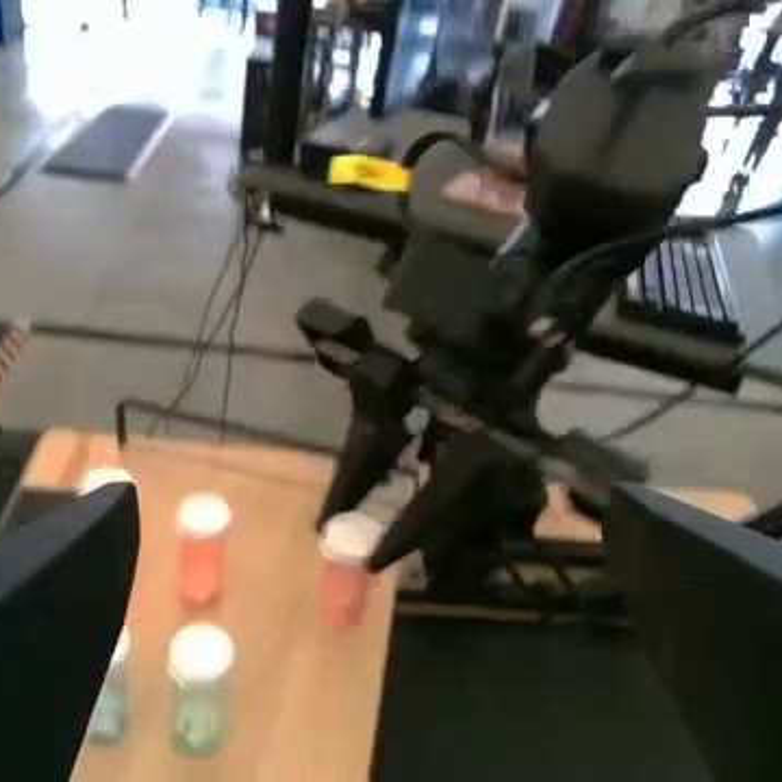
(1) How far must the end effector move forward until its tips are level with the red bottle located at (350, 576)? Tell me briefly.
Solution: 18.9 cm forward.
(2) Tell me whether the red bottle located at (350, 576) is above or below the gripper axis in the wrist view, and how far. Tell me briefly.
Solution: 13.8 cm down in the tool frame.
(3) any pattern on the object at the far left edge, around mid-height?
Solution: Yes, it has reddish and pale stripes.
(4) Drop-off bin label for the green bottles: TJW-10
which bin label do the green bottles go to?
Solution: TJW-10
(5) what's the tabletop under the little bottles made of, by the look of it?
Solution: It looks like light-coloured wood.
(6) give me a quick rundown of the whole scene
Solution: A black robot arm with a two-finger gripper is at a red, white-capped bottle on a light wood table, with more red and green bottles nearby. Dark gripper fingers show at both sides of the frame. Behind is a grey floor with cables, a keyboard and bright light coming in at the back.
